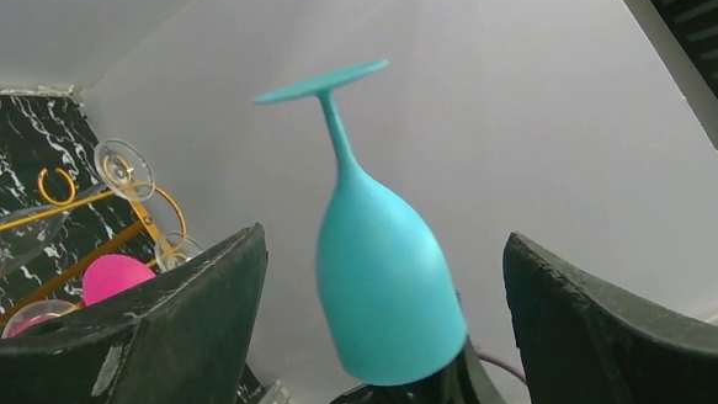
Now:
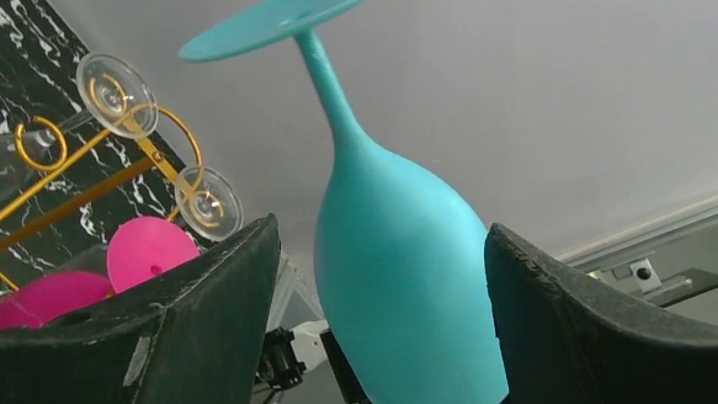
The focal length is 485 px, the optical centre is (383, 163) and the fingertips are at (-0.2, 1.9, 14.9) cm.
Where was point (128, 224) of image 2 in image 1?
[104, 258]
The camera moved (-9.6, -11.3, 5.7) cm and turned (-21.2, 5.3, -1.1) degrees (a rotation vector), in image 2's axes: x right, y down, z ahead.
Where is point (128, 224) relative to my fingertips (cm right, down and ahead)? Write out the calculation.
Match in image 1: (104, 258)
Lens distortion: small
Without the rotation = (104, 258) rotated by (21.2, -5.3, 1.1) degrees = (41, 70)
Parallax in y = 70 - 224 = -154 px
Pixels from centre = 70 - 163 = -93 px
Depth = (focal length × move down - pixels from centre × move ahead) / parallax = (485 × (-11.3) - (-93) × 5.7) / (-154) = (-5480.5 - (-530.1)) / (-154) = -4950.4 / (-154) = 32.1 cm
Right of the camera ≈ -17.1 cm
Down from the camera ≈ 4.1 cm
From the fingertips = (right, down, depth) - fingertips = (-17.1, 4.1, 32.1) - (-0.2, 1.9, 14.9) = (-16.9, 2.2, 17.2) cm
Between the fingers? no
